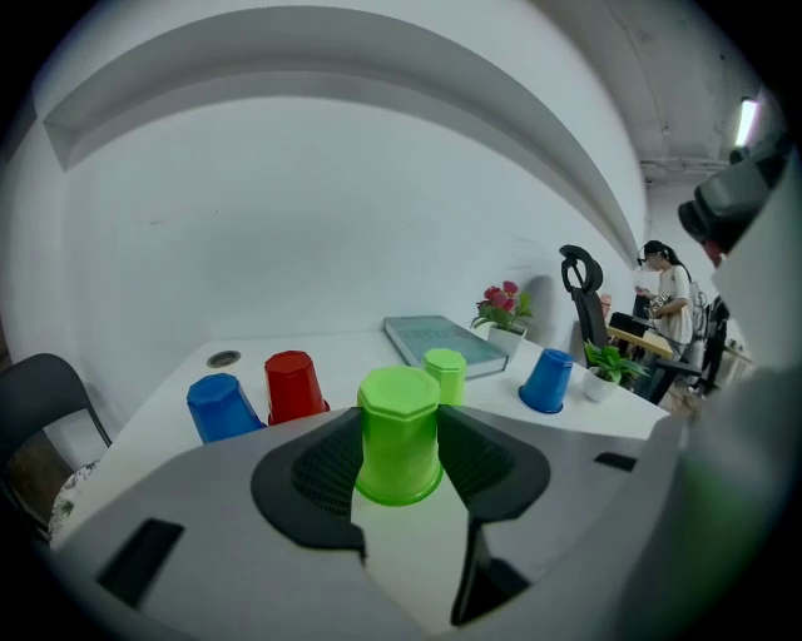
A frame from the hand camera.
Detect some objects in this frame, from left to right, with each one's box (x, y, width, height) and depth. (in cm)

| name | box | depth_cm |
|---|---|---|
| red plastic cup | [264, 351, 66, 75] | 16.3 |
| teal book | [383, 315, 125, 63] | 36.9 |
| potted red flower | [471, 280, 62, 78] | 33.2 |
| blue plastic cup | [519, 348, 54, 65] | 21.2 |

